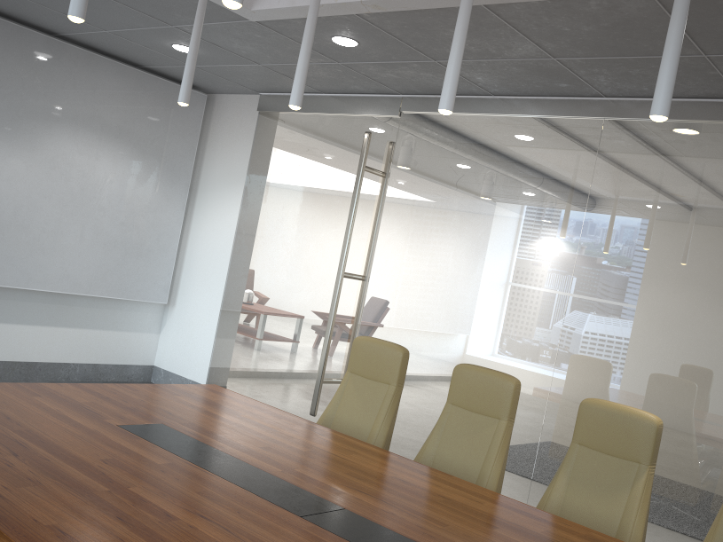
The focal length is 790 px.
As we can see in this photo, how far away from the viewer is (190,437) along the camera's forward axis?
146 inches

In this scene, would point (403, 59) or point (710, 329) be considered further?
point (403, 59)

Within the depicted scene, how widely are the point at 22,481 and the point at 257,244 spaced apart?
5.84 m

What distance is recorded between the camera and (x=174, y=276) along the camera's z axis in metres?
9.34

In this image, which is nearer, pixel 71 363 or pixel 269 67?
pixel 269 67

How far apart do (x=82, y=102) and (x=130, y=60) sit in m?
0.73

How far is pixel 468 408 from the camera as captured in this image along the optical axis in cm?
459

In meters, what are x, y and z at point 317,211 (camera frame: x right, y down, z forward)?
(-0.45, -0.60, 7.97)

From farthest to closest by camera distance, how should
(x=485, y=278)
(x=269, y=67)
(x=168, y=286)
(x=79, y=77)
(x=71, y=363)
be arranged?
(x=168, y=286) → (x=71, y=363) → (x=79, y=77) → (x=269, y=67) → (x=485, y=278)

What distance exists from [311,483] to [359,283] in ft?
13.9

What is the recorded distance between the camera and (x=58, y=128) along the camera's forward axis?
25.6 ft

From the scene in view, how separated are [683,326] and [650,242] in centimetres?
66

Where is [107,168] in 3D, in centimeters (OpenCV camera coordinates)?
(-268, -108, 828)

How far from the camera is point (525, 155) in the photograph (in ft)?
21.5

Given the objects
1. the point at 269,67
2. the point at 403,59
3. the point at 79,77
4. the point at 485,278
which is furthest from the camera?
the point at 79,77

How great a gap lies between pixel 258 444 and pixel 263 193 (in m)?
4.99

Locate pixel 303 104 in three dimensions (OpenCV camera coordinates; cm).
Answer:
(-60, -174, 823)

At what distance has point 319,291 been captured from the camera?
25.7ft

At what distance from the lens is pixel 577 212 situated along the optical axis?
20.4 feet

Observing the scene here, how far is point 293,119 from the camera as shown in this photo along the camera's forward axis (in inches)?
329

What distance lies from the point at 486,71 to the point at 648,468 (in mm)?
3341

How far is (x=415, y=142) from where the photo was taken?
729 cm

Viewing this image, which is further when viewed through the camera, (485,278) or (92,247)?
(92,247)
